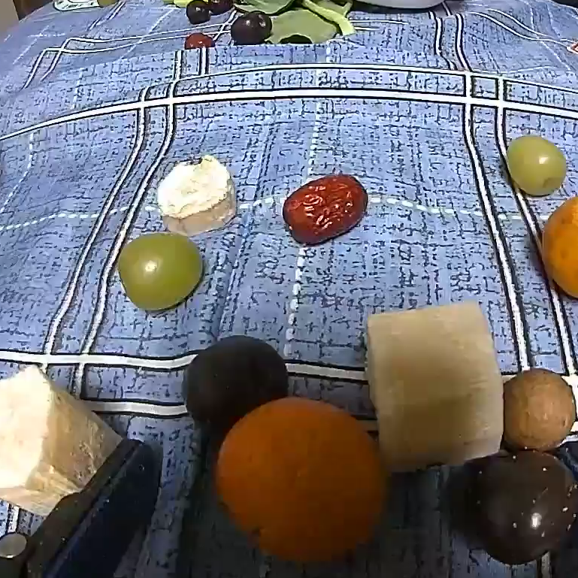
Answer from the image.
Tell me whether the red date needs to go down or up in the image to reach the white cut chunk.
down
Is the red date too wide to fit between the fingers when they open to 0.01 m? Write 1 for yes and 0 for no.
1
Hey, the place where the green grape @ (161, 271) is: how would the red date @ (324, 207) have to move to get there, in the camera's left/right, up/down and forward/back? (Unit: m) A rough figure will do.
left 0.05; down 0.02; back 0.02
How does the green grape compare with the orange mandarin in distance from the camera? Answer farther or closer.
farther
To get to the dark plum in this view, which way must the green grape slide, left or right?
right
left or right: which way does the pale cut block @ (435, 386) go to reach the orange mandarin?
left
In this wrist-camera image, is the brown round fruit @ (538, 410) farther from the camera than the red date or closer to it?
closer
